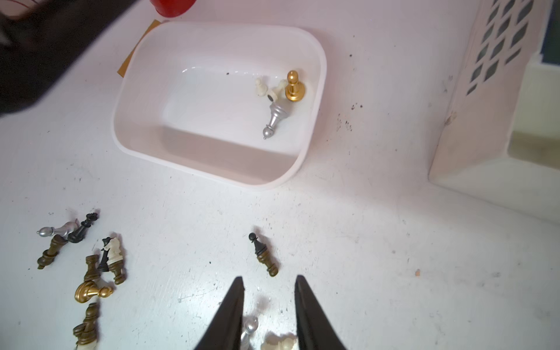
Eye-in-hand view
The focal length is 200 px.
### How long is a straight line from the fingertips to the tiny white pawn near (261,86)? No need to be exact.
That's about 24 centimetres.

